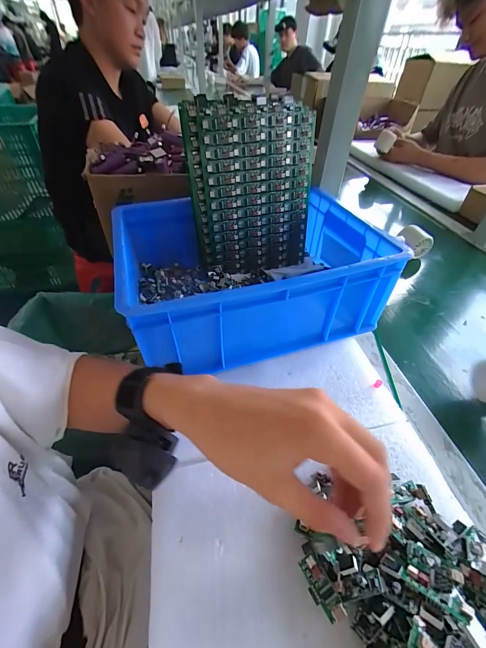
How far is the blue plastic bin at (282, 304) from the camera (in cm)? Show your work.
Endpoints: (114, 279), (412, 257)
Actual span ≈ 42.8 cm
Apparent span = √((412 - 114)² + (279 - 257)²) = 299 px
Focal length ≈ 290 px
Distance = focal length · actual span / apparent span = 290 · 42.8 / 299 = 41.5 cm
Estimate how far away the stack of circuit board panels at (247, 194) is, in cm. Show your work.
Endpoints: (231, 93), (231, 273)
Actual span ≈ 26.9 cm
Apparent span = 273 - 93 = 180 px
Distance = focal length · actual span / apparent span = 290 · 26.9 / 180 = 43.3 cm
